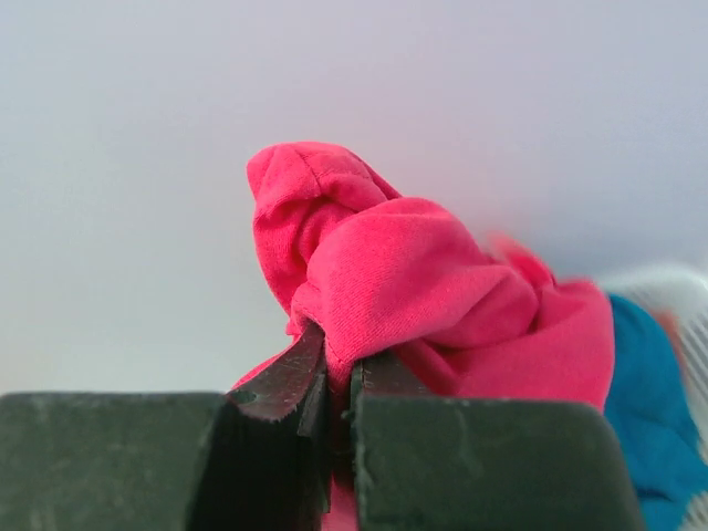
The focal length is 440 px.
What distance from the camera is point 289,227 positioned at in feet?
0.46

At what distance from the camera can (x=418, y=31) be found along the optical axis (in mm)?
228

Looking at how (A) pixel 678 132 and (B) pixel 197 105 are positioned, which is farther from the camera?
(A) pixel 678 132

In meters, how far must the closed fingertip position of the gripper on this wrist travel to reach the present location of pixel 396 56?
0.16

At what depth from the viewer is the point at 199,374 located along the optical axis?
1.574ft

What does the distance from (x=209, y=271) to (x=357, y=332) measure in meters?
0.28

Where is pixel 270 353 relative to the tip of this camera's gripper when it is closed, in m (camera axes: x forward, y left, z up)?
(0.318, 0.094, -0.078)

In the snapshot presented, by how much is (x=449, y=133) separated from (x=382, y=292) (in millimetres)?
202

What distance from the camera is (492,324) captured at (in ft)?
0.47

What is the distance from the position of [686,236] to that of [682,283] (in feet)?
0.18

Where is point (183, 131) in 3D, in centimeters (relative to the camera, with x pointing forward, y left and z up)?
(25.5, 10.6, 7.8)

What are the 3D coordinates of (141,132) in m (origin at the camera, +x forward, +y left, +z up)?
(0.251, 0.129, 0.076)

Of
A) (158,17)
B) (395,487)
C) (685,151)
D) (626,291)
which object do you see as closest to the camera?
(395,487)

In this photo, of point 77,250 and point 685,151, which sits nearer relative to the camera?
point 77,250

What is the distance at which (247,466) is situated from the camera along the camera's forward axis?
43 mm

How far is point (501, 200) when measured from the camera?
13.42 inches

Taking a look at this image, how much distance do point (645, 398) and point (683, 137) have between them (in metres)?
0.25

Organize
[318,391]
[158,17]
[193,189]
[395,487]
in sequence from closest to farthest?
1. [395,487]
2. [318,391]
3. [158,17]
4. [193,189]

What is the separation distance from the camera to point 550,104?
10.81 inches

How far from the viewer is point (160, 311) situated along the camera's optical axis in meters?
0.38

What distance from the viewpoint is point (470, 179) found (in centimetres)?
31.7

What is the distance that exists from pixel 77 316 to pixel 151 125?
20.8cm

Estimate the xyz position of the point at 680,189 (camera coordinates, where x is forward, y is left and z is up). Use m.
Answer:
(0.367, -0.271, 0.063)

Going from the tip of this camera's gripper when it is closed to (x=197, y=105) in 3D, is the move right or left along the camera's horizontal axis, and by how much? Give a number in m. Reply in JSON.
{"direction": "left", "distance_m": 0.088}

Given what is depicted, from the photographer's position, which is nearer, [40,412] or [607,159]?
[40,412]

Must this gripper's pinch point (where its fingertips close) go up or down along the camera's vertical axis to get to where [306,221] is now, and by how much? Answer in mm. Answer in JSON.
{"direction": "up", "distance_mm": 32}

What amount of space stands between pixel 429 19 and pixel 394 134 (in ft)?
0.23
